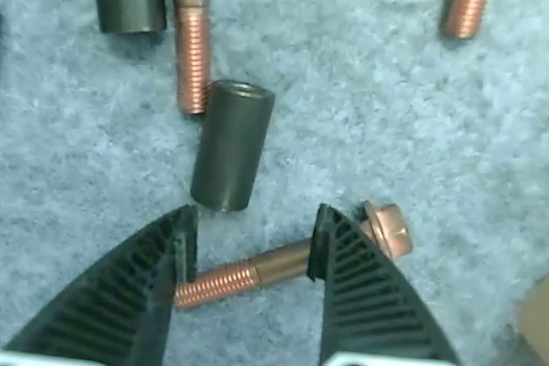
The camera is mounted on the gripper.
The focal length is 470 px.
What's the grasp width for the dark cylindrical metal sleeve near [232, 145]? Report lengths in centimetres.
That'd be about 1.7 centimetres.
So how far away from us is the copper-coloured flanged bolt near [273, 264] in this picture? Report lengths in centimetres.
Somewhere near 14.2 centimetres.
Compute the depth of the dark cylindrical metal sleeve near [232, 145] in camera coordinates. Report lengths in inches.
It's 4.9 inches away.
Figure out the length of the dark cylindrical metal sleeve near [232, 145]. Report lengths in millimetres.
36 millimetres.
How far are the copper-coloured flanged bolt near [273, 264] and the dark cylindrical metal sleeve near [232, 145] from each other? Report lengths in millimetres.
Close to 42 millimetres.
